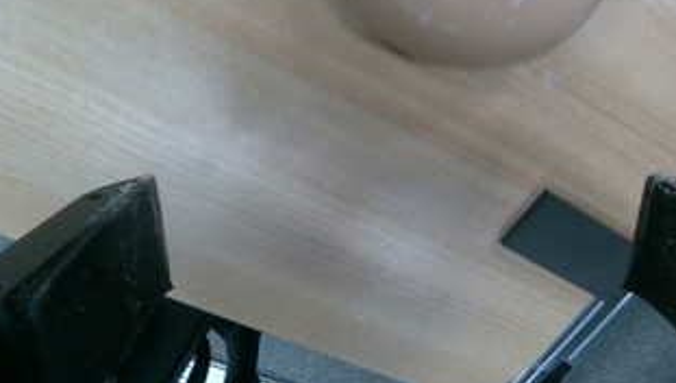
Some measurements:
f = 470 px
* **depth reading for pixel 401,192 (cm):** 12.8
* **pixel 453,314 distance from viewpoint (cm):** 14.6
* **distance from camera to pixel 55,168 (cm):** 12.9
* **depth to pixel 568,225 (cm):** 12.7
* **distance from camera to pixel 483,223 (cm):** 13.1
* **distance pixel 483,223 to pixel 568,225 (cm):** 2.3
